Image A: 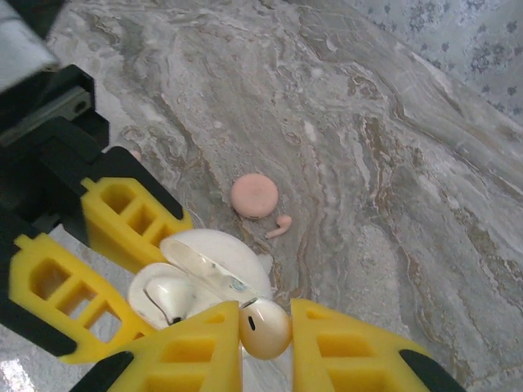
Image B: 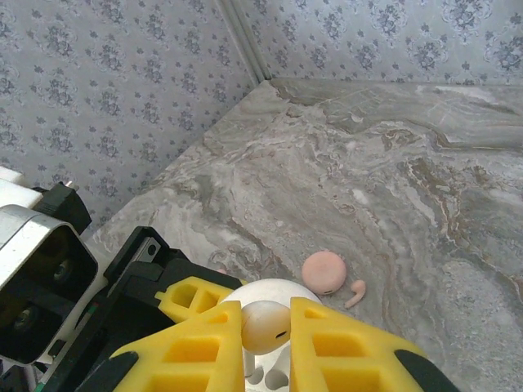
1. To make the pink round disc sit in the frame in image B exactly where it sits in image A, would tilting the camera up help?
no
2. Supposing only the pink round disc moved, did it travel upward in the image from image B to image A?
yes
